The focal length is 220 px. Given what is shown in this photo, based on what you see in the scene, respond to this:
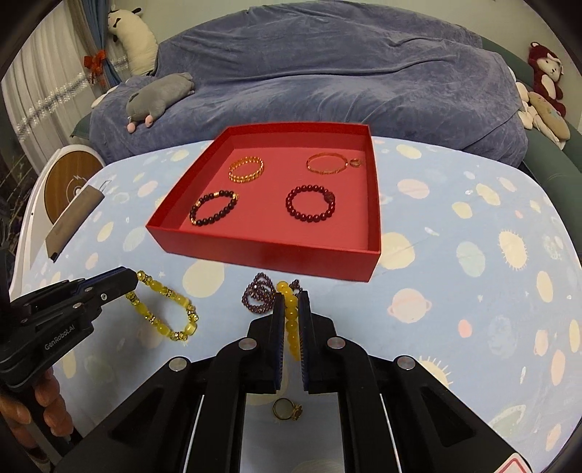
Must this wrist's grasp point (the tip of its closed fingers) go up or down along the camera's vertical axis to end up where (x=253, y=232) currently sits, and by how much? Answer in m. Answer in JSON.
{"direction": "up", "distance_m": 0.051}

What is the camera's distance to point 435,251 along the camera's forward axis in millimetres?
213

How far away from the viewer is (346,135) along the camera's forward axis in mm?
319

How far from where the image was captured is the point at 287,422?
5.47 inches

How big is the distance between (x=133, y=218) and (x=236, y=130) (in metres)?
0.235

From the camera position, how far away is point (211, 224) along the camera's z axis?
27.2 cm

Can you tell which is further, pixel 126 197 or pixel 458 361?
pixel 126 197

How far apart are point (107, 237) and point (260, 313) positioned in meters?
0.317

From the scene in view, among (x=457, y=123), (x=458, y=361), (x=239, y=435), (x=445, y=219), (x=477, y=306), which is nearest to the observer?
(x=239, y=435)

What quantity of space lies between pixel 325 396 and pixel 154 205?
36.0 cm

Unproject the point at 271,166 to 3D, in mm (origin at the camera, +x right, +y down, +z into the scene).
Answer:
(-32, -122, 333)

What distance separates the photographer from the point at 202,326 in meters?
0.195

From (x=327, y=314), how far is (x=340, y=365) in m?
0.124

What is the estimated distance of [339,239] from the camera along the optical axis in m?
0.235

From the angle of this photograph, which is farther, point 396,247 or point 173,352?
point 396,247

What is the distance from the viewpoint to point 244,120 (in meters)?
0.749

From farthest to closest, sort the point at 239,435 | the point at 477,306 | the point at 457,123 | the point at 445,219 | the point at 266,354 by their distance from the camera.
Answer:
the point at 457,123, the point at 445,219, the point at 477,306, the point at 266,354, the point at 239,435

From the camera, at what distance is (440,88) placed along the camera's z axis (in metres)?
0.642

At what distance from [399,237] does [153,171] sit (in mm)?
472

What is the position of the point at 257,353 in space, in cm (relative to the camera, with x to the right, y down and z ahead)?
(-1.3, 4.0, 7.5)

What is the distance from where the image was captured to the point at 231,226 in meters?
0.266

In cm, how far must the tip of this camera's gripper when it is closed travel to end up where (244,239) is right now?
8.3

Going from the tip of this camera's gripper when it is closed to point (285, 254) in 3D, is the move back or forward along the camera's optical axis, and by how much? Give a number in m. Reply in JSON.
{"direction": "forward", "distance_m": 0.064}

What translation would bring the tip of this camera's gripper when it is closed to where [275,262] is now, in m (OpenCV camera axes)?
(-0.017, -0.021, 0.078)

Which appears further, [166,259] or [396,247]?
[166,259]

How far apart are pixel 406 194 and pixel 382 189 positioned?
0.111 ft

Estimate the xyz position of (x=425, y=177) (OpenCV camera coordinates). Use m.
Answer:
(0.200, -0.101, 0.286)
